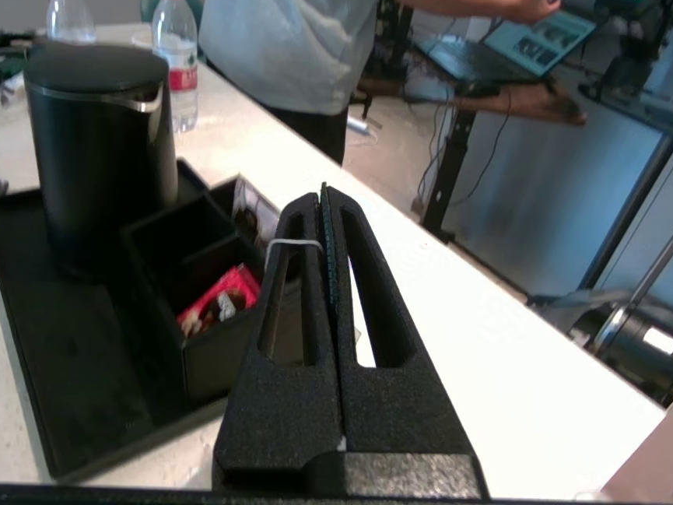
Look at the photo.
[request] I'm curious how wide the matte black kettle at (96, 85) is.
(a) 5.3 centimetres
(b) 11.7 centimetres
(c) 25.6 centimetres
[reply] (b) 11.7 centimetres
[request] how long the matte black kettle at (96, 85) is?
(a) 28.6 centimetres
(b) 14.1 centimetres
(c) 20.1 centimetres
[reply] (c) 20.1 centimetres
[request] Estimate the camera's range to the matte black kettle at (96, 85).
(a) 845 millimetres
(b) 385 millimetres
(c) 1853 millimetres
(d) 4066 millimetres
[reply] (b) 385 millimetres
